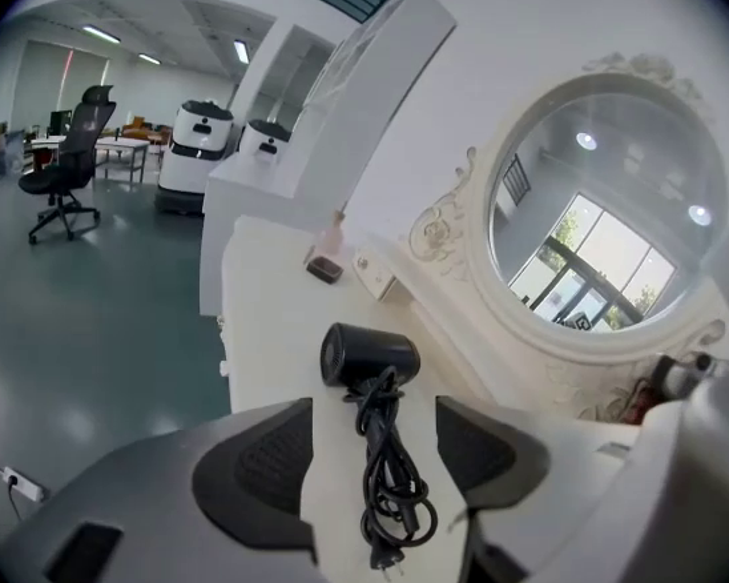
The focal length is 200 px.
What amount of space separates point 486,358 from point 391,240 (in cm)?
41.3

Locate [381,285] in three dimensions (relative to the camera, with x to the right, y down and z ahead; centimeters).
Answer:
(3.8, -1.4, 45.3)

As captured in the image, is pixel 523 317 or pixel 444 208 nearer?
pixel 523 317

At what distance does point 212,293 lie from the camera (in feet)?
3.014

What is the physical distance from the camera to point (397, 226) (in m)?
0.634

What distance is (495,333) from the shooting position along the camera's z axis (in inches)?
13.69

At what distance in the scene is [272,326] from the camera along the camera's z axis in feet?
0.876

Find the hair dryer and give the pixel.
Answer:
[369, 357]

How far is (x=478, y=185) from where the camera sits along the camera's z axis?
383 mm

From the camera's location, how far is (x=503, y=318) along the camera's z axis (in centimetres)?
33.1

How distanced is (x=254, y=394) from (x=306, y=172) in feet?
2.798

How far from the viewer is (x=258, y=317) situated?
268mm

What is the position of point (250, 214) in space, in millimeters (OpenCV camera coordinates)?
(-490, -333, 783)

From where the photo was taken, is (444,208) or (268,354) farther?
(444,208)

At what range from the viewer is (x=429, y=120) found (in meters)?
0.569

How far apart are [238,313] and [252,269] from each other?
0.110 meters

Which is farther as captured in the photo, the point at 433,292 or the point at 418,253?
the point at 418,253

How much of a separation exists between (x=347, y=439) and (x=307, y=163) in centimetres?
91.6
